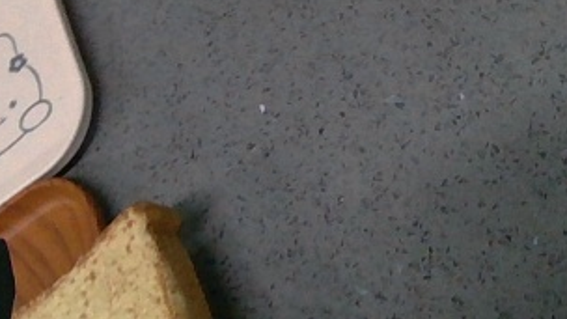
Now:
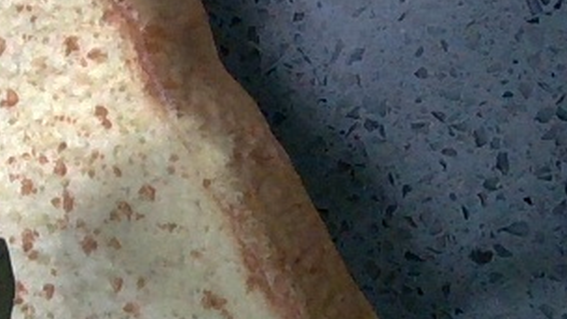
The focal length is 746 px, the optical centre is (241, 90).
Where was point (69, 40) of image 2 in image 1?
out of view
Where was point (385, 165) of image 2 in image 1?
out of view
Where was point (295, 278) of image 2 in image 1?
out of view
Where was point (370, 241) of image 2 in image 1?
out of view
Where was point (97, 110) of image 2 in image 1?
out of view
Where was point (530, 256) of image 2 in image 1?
out of view
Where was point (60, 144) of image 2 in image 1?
out of view
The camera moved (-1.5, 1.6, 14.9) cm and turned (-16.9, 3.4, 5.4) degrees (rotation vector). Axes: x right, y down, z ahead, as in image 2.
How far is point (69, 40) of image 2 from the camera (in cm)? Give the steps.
In image 1: out of view, so can't triangulate
Estimated depth ≈ 11.0 cm
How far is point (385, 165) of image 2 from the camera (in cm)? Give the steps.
In image 1: out of view, so can't triangulate
Estimated depth ≈ 12.5 cm
